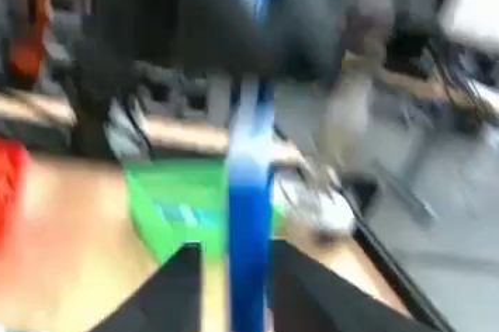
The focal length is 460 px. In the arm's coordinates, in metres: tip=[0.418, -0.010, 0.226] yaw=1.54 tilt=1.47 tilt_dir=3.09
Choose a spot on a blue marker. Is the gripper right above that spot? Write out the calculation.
Blue marker: at (248, 317)
Spot straight below the gripper: (229, 258)
Gap right in the picture ≈ 0.006 m
Gap up in the picture ≈ -0.009 m
Picture right, in the arm's axes = (cos(yaw), sin(yaw)) = (cos(1.54), sin(1.54)) = (0.031, 1.000)
Picture up, in the arm's axes = (-sin(yaw), cos(yaw)) = (-1.000, 0.031)
Move = gap right × picture right + gap up × picture up = 0.006 × (0.031, 1.000) + (-0.009) × (-1.000, 0.031) = (0.009, 0.006) m
New position = tip + move = (0.418, -0.010) + (0.009, 0.006) = (0.427, -0.004) m
Length of the move = √(0.009² + 0.006²) = 0.011 m
Lined up (within 0.02 m)? 0.011 < 0.02, so yes
